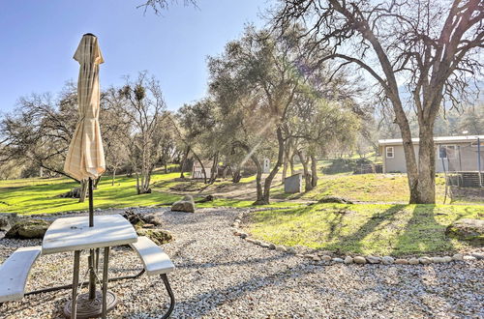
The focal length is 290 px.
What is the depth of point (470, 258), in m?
4.63
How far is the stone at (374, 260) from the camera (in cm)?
474.2
